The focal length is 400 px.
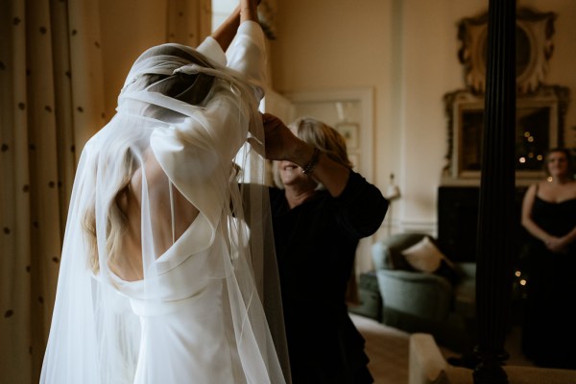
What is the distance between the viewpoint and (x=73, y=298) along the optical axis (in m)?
0.87

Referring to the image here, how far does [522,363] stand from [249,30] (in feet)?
10.4

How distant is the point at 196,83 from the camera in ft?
2.45

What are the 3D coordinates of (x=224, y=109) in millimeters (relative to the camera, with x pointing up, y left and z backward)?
(144, 112, -710)

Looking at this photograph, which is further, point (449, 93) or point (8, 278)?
point (449, 93)

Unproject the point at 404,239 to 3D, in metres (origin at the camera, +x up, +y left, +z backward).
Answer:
(-0.47, -1.15, -3.97)

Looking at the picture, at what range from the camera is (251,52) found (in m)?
0.86

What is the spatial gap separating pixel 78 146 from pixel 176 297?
782mm

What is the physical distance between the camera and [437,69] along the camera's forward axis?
450 centimetres

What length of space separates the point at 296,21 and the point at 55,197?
436 centimetres

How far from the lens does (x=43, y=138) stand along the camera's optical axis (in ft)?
4.04

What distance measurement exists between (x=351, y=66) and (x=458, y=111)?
133 cm

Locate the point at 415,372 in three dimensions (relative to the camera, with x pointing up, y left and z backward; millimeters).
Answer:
(-740, -523, -1662)

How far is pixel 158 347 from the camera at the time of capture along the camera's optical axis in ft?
2.56

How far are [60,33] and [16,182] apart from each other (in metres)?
0.49

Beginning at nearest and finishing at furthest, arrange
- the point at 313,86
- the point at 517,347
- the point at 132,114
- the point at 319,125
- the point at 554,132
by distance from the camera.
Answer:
the point at 132,114, the point at 319,125, the point at 517,347, the point at 554,132, the point at 313,86

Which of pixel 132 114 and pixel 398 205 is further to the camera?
pixel 398 205

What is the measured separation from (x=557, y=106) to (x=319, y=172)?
4.30m

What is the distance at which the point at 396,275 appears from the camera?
354cm

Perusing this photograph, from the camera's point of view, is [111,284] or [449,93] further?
[449,93]

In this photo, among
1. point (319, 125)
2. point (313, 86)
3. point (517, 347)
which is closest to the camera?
point (319, 125)

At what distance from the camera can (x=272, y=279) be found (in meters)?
0.87

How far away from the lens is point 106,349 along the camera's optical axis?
874 millimetres
